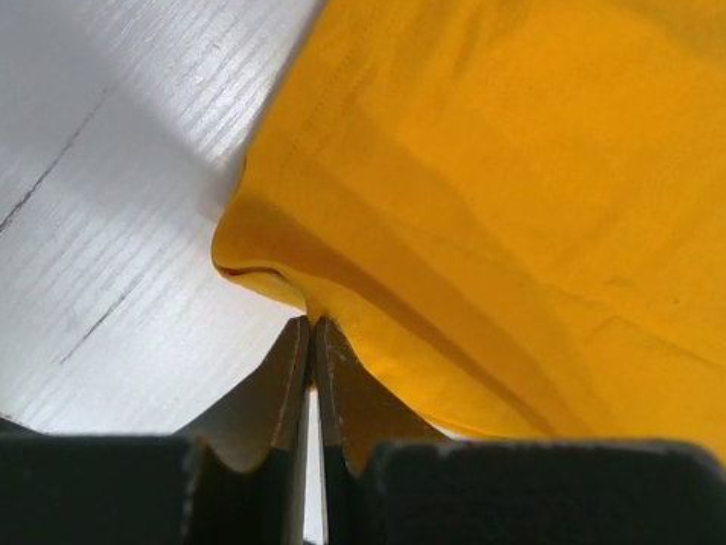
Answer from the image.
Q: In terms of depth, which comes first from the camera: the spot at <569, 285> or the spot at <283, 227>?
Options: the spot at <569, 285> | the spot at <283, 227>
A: the spot at <283, 227>
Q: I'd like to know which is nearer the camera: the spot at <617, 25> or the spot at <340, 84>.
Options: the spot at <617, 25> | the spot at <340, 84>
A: the spot at <340, 84>
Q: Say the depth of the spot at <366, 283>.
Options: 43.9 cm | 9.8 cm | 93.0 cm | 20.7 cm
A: 20.7 cm
